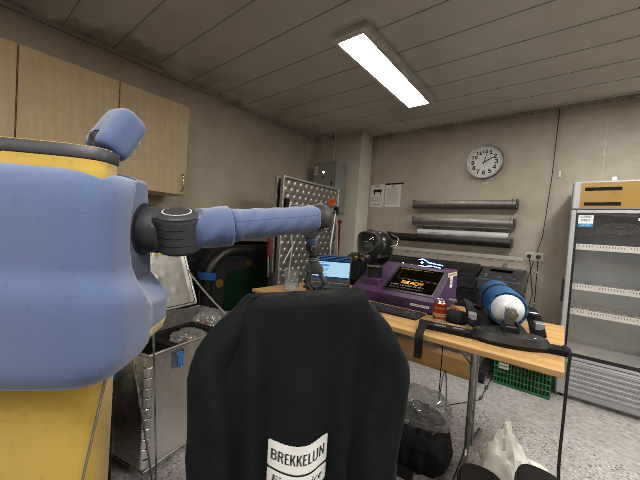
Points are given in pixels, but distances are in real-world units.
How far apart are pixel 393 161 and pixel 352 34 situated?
207.2cm

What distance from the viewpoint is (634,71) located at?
2.17 metres

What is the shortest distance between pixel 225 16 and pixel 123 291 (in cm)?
192.8

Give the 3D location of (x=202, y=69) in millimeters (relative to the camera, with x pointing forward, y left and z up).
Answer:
(2547, 987, 1432)

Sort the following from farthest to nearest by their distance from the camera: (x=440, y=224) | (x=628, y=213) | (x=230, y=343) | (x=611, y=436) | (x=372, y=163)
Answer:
(x=372, y=163) → (x=440, y=224) → (x=628, y=213) → (x=611, y=436) → (x=230, y=343)

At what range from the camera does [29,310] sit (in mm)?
592

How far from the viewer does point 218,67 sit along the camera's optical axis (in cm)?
249.8

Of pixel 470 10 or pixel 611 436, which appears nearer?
pixel 470 10

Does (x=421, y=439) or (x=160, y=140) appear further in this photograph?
(x=160, y=140)

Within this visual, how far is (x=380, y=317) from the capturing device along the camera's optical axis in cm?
85.7

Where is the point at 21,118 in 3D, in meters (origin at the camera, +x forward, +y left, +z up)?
(1.725, 1.699, 0.691)

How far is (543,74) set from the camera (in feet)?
7.51

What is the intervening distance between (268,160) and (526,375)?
3.25 metres

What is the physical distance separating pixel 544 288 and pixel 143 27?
3.87 metres

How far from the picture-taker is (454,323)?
1551mm

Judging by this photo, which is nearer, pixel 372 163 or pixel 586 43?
pixel 586 43

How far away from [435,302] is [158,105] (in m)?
2.37

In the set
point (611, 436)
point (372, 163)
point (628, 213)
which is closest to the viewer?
point (611, 436)

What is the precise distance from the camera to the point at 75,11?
6.313 feet

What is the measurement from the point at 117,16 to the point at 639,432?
14.093ft

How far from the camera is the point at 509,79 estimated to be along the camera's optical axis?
2390mm

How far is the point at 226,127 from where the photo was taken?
3.14m

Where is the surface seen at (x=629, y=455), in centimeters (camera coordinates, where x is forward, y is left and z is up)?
(172.9, -176.5, -122.9)
